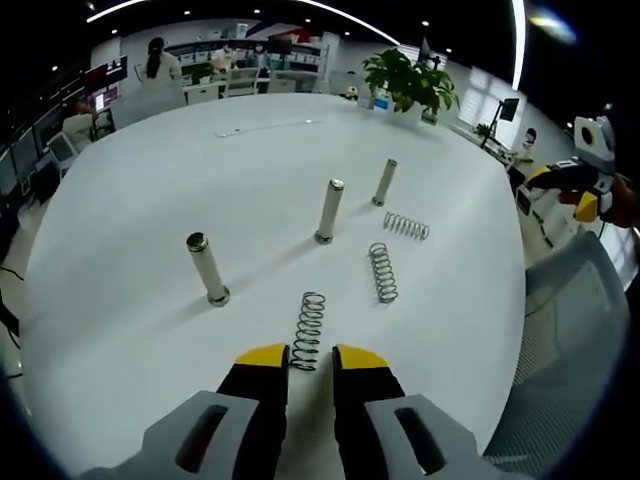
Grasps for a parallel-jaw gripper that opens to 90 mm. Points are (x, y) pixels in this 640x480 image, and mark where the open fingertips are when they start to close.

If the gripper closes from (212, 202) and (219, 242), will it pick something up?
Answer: No

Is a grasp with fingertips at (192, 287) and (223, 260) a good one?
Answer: Yes

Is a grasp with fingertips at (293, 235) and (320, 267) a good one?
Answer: No

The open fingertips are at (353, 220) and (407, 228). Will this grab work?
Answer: No

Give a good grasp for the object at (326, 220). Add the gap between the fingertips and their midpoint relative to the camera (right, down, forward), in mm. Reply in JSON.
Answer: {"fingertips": [[297, 213], [358, 216]], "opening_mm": 52, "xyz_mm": [12, -28, 171]}

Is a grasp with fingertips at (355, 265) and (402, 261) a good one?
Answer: Yes

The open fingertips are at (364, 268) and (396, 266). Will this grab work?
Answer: Yes

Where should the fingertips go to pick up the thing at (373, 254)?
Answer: [[349, 271], [411, 271]]

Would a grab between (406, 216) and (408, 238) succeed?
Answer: Yes

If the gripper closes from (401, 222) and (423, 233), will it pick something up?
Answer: No

